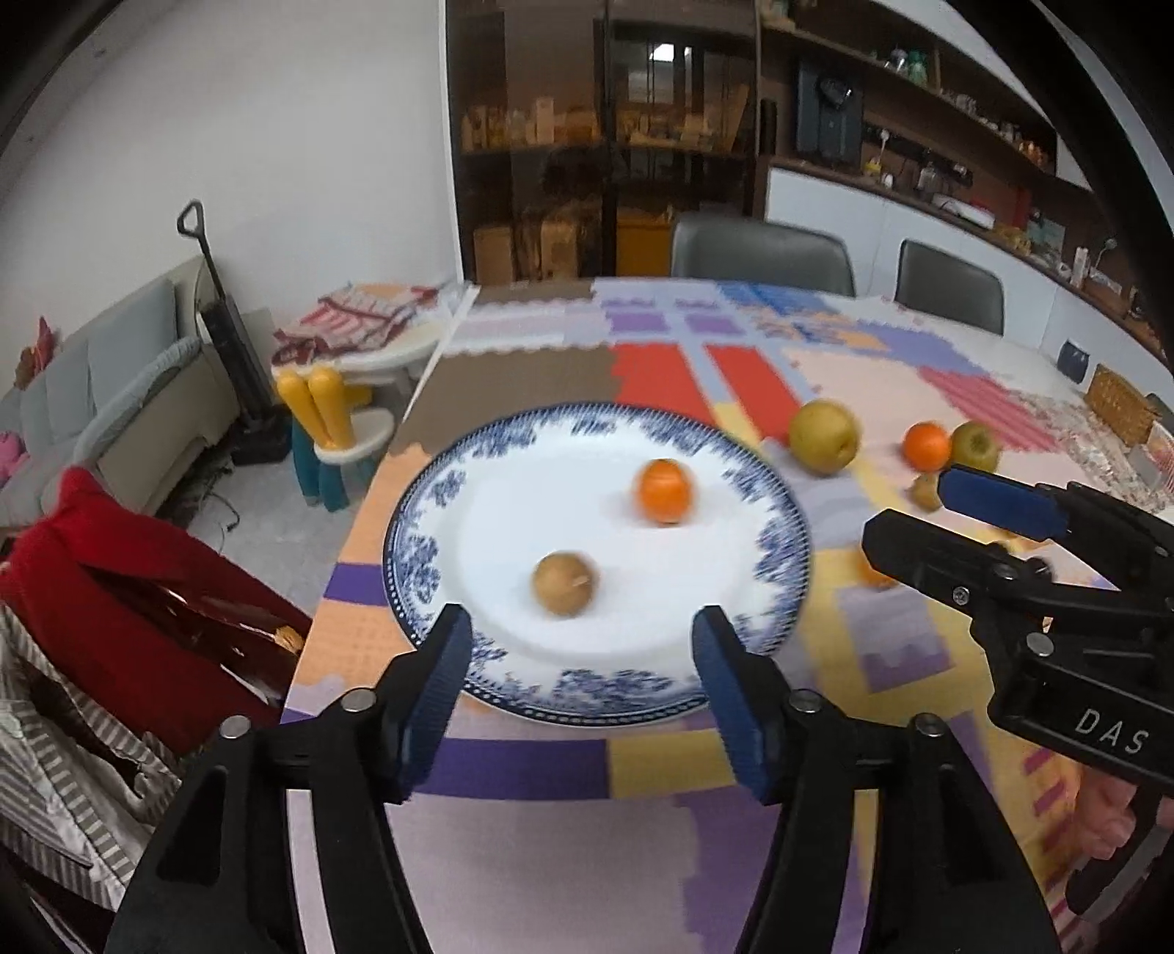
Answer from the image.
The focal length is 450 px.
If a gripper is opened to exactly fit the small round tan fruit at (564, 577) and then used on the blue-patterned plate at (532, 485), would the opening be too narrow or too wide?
too narrow
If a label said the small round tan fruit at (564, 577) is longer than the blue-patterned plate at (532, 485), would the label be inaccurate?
yes
